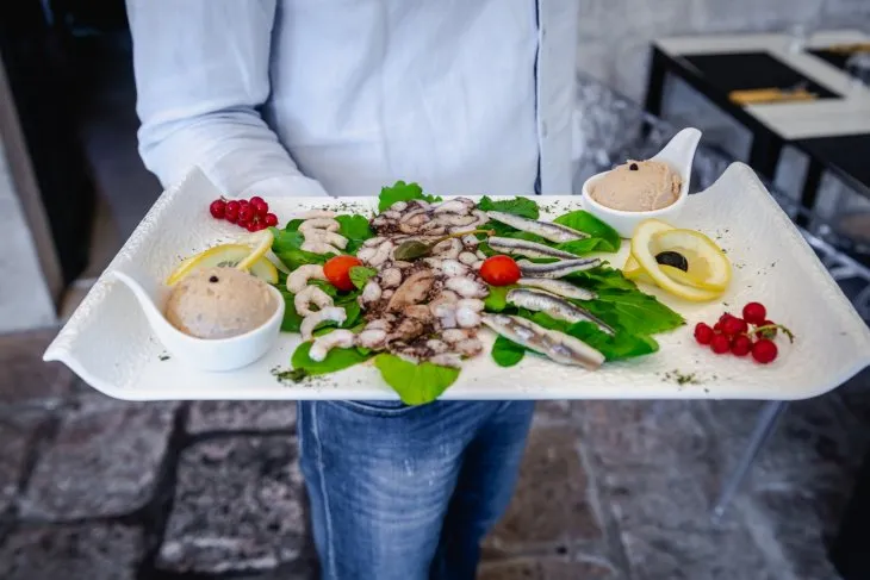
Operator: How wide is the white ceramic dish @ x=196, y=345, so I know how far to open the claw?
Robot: 2.4 inches.
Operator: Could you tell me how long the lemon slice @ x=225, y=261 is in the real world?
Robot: 2.3 inches.
